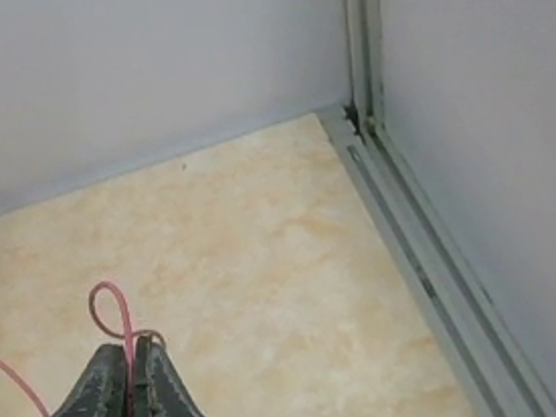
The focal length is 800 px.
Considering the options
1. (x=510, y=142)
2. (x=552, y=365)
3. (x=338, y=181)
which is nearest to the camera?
(x=510, y=142)

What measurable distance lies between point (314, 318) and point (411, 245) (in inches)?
5.36

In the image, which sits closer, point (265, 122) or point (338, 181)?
point (338, 181)

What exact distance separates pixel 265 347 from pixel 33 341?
0.240 m

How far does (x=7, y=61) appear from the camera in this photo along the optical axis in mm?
798

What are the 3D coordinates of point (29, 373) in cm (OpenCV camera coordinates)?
(-24.6, 16.3, 75.3)

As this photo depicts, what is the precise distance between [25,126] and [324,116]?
0.347m

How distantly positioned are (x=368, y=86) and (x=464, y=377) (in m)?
0.373

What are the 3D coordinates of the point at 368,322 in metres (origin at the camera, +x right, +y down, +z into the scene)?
(0.081, 0.106, 0.746)

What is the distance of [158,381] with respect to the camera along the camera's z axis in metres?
0.116

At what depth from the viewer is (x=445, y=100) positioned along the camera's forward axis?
2.477 ft

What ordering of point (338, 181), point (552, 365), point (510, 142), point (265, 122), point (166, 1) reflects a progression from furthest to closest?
point (265, 122) > point (338, 181) > point (166, 1) > point (552, 365) > point (510, 142)

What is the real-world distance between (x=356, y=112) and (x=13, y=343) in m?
0.480

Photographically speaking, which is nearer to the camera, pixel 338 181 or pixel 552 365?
pixel 552 365

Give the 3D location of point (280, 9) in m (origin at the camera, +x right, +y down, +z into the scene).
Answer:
(-0.001, -0.210, 0.860)

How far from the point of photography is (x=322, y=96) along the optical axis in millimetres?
959

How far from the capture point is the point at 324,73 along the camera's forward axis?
0.937 m

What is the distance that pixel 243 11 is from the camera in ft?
2.780

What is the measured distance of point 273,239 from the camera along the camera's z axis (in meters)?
0.829

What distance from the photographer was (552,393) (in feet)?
2.325

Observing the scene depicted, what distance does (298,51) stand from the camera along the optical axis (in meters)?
0.905

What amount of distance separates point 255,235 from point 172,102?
7.35 inches
